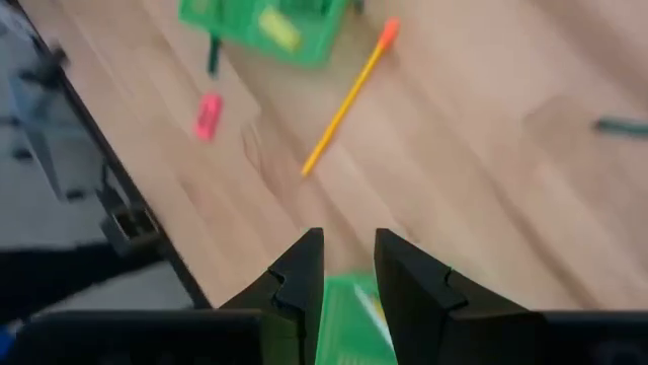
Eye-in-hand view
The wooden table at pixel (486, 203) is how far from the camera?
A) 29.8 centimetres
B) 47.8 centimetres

A

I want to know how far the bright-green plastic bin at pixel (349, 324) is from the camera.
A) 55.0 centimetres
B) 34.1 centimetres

B

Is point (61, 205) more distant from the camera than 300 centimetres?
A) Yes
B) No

B

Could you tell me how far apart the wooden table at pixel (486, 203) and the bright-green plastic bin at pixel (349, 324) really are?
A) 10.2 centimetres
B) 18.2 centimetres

B

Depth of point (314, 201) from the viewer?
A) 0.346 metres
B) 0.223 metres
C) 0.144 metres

A

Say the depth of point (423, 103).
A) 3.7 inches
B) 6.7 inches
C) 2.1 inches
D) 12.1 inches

D

